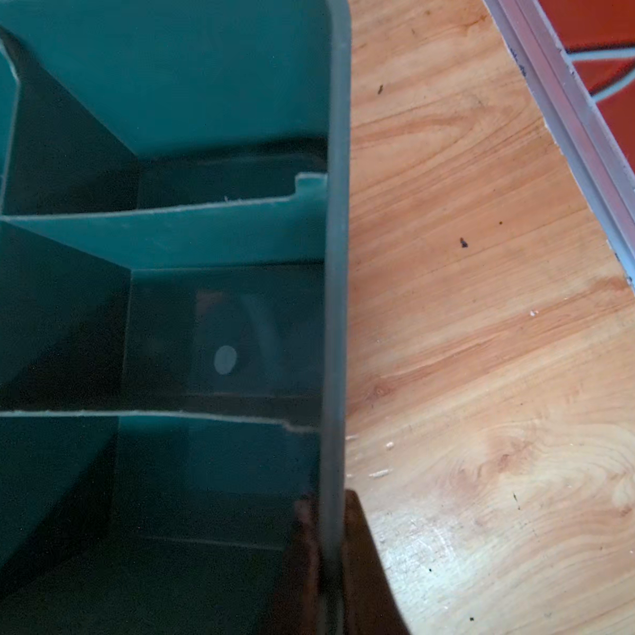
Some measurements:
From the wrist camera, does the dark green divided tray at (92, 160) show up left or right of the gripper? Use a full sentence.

The lateral correction needed for the dark green divided tray at (92, 160) is to the left.

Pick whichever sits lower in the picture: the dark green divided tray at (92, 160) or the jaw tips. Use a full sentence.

The jaw tips are lower in the picture.

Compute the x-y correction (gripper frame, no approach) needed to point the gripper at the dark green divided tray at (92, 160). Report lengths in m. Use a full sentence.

To center the dark green divided tray at (92, 160) on the tool axis, the gripper moves 0.102m left and 0.071m up.

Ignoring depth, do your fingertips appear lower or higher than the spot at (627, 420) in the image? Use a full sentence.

The fingertips are lower in the image.

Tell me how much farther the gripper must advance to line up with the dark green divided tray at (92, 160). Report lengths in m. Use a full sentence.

The dark green divided tray at (92, 160) lies ahead of the gripper tips, along the gripper axis, by 0.108m.

